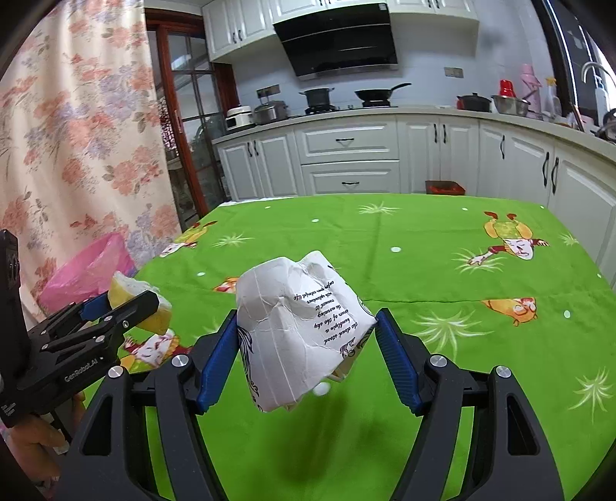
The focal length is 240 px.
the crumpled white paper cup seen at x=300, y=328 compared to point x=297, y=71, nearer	the crumpled white paper cup seen at x=300, y=328
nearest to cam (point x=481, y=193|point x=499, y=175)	point x=499, y=175
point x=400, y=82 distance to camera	151.3 cm
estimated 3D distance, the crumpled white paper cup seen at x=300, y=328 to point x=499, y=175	141.6 cm
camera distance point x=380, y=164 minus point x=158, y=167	85.2 cm
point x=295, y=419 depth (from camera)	14.0 cm
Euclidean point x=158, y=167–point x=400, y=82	193.4 cm
